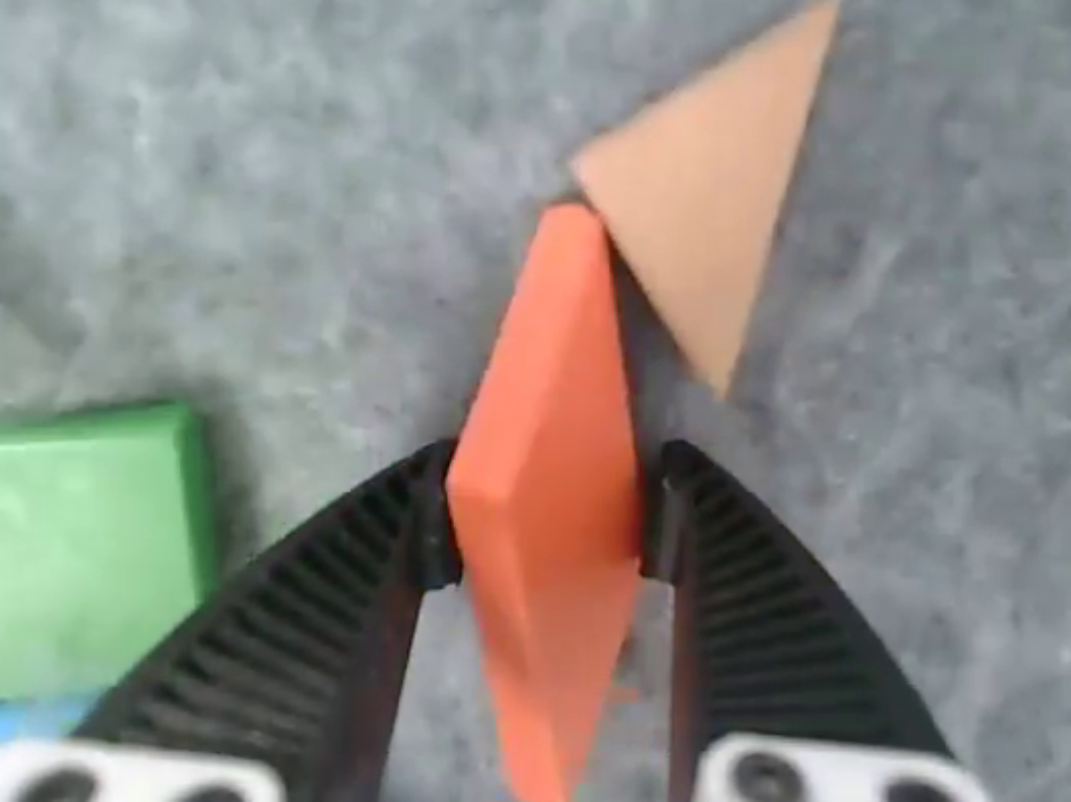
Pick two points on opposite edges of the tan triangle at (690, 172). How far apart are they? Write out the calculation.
True size ≈ 2.3 cm
Edge pixels: (590, 143), (784, 199)
Size in the image = sqrt((784 - 590)^2 + (199 - 143)^2) = 202 px
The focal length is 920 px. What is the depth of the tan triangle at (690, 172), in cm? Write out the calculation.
Distance = focal length * true size / size in the image = 920 * 2.3 / 202 = 10.5 cm
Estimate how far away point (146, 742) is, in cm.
7.6
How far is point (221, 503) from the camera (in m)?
0.119
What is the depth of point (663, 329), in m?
0.115
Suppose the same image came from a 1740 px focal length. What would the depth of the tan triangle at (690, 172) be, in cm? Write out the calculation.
Distance = focal length * true size / size in the image = 1740 * 2.3 / 202 = 19.8 cm
